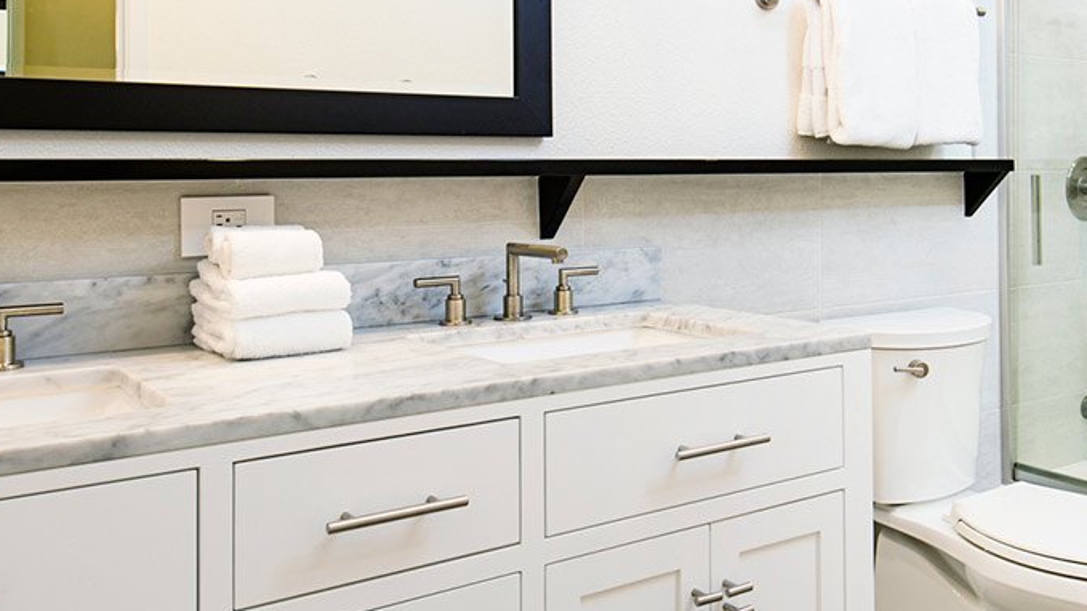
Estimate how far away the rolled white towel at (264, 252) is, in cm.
147.6
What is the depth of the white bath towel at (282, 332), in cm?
146.8
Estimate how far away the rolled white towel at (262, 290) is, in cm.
146.7
